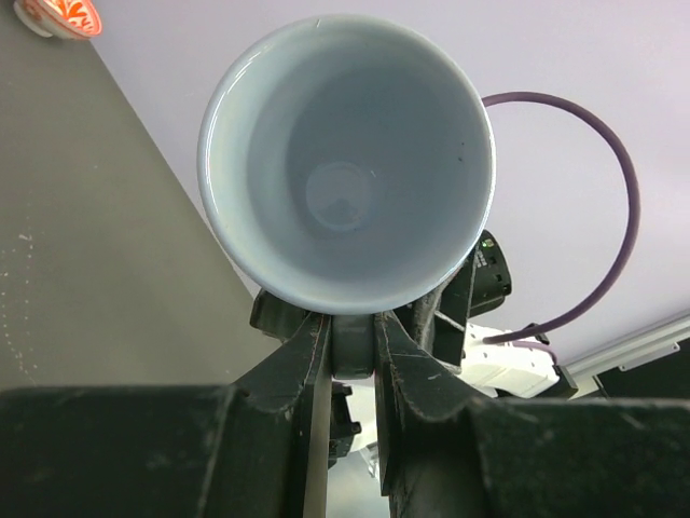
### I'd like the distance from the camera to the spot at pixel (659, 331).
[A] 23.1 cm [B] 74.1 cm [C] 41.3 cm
[B]

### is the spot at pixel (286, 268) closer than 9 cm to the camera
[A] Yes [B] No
[B]

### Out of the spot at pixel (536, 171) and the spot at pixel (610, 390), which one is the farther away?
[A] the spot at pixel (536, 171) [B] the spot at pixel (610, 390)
[B]

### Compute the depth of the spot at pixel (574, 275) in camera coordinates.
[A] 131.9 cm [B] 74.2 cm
[B]

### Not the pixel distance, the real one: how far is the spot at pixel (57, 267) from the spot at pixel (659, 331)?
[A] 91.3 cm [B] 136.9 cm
[A]

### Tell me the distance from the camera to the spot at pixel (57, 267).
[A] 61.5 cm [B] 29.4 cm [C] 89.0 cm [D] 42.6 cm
[D]

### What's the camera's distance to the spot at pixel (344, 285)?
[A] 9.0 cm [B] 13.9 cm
[B]

